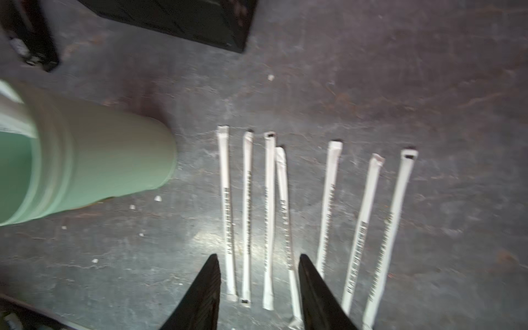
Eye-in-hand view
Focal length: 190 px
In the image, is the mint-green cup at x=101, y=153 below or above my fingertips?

above

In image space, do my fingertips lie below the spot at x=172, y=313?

no

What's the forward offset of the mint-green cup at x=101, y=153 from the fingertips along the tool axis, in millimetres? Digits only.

90

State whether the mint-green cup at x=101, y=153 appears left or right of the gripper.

left

